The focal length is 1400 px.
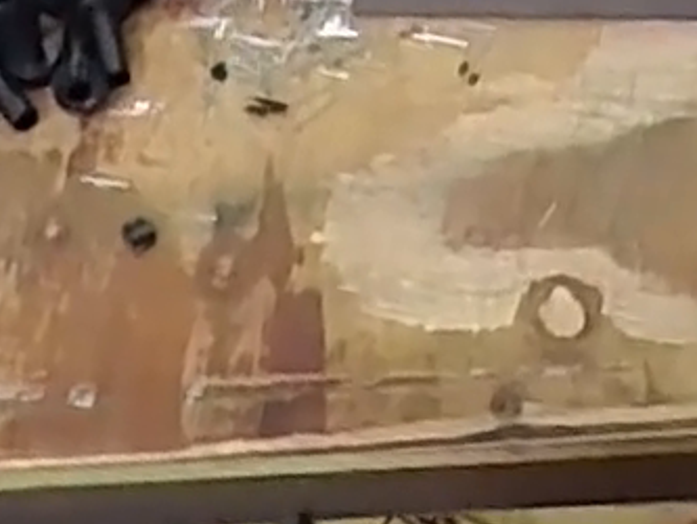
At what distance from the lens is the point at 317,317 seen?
1.431 ft

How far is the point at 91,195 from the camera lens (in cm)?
47.4

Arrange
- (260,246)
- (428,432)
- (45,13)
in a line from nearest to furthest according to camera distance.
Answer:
(428,432), (260,246), (45,13)

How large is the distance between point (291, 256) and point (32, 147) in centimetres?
10.2

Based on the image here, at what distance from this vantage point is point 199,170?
47.5cm

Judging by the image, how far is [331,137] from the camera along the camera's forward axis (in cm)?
47.5

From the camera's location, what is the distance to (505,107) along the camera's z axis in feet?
1.55

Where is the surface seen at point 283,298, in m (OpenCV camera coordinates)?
(-0.020, 0.011, 0.441)

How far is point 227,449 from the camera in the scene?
1.365 feet

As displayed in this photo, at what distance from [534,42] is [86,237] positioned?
165 millimetres

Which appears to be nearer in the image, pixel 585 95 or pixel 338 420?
pixel 338 420

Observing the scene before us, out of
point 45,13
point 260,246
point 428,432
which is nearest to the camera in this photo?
point 428,432

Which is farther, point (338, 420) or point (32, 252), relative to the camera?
point (32, 252)

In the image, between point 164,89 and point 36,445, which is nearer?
point 36,445

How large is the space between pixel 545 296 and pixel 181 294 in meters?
0.11

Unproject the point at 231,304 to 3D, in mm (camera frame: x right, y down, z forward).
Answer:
(-36, 13, 443)

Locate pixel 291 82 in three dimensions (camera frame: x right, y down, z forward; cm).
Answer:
(-1.9, -6.1, 49.0)

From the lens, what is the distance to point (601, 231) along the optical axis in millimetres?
439

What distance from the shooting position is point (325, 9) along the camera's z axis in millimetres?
508

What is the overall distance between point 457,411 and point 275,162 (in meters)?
0.11

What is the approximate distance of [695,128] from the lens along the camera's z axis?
1.496 feet

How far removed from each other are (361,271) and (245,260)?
37 millimetres

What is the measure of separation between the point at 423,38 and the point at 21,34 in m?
0.14
